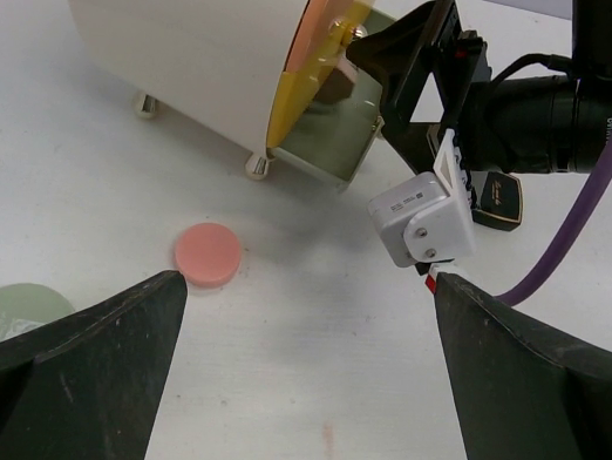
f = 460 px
**Question:** Measure the gap from the fingertips to the pale green disc seen at x=11, y=310. (in m) Format: JSON
**Answer:** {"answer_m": 0.278}

**Question:** What's the horizontal offset of the black-gold compact seen at x=498, y=200 from the tool tip in this view, in m? Format: JSON Use signs: + is left.
**Answer:** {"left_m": -0.193}

**Question:** From the tips of the fingers, how far forward along the approach axis is the black-gold compact seen at x=498, y=200, in m? Format: JSON
**Answer:** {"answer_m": 0.260}

